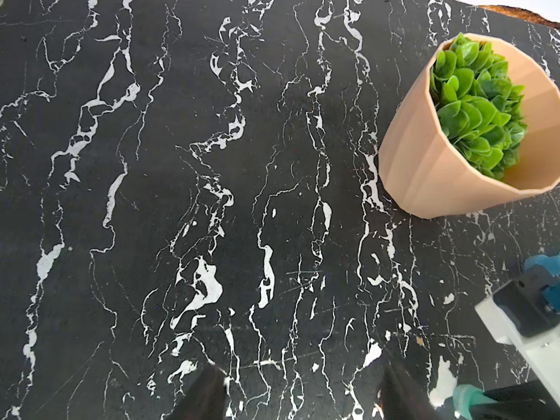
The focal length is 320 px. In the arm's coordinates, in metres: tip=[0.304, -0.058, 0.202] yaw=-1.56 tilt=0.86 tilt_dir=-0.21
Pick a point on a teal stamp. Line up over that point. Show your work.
Teal stamp: at (466, 398)
Going straight down, the gripper lands at: (251, 350)
Error right in the picture ≈ 0.188 m
Error up in the picture ≈ -0.039 m
Picture right, in the arm's axes = (cos(yaw), sin(yaw)) = (cos(-1.56), sin(-1.56)) = (0.011, -1.000)
Picture up, in the arm's axes = (-sin(yaw), cos(yaw)) = (1.000, 0.011)
Move = error right × picture right + error up × picture up = 0.188 × (0.011, -1.000) + (-0.039) × (1.000, 0.011) = (-0.037, -0.188) m
Goal = tip + move = (0.304, -0.058) + (-0.037, -0.188) = (0.267, -0.246) m
Distance to move = √((-0.037)² + (-0.188)²) = 0.192 m
Lined up already (within 0.02 m)? 0.192 ≥ 0.02, so no
